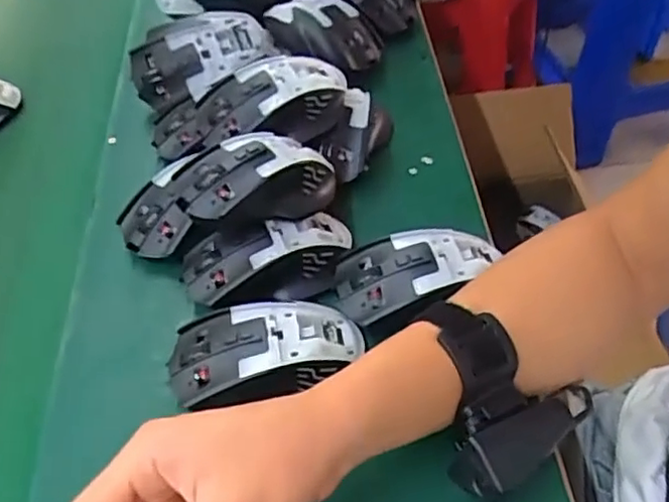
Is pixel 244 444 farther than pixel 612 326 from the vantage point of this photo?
No

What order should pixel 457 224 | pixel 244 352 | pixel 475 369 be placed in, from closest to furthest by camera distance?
pixel 475 369
pixel 244 352
pixel 457 224

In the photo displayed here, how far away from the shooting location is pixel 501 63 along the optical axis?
1.69 meters

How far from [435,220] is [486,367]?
0.18 meters

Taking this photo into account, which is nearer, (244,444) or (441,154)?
(244,444)

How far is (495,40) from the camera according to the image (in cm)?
156.4

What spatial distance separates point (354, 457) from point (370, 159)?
0.902ft

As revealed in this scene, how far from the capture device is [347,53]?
0.58 meters

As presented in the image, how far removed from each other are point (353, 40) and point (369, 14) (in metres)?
0.06

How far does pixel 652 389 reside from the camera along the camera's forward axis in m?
0.51

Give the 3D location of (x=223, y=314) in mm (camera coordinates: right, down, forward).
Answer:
(-69, 39, 406)

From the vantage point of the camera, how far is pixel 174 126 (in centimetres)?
53.7

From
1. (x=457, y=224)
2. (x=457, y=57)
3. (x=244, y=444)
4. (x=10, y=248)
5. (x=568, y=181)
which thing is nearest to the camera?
(x=244, y=444)

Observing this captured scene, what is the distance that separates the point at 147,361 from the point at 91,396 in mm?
45

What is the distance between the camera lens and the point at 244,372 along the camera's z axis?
0.37m

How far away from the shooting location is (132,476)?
0.914 ft

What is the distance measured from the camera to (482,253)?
0.45 meters

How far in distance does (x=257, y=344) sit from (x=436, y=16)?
3.559ft

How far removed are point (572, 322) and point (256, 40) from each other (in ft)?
1.27

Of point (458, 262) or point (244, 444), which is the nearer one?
point (244, 444)

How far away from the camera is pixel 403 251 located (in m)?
0.42

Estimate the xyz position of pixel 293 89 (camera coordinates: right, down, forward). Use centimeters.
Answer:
(-3.0, -11.8, 47.7)

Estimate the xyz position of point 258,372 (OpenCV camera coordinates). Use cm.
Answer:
(-4.3, 6.8, 36.9)
